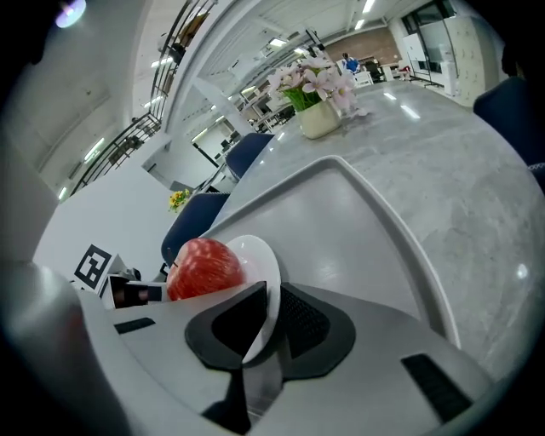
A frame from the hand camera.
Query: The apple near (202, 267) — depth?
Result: Somewhere near 11.3 cm.
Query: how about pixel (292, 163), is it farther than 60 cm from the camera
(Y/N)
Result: N
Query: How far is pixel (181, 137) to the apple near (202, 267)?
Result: I get 604.0 cm.
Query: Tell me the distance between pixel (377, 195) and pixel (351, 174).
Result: That's roughly 4.4 cm.
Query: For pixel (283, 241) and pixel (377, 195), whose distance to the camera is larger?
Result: Pixel (283, 241), I'd say.
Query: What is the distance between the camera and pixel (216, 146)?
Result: Its depth is about 537.7 cm.
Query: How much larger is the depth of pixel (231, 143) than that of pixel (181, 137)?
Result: 181.4 cm more distance.
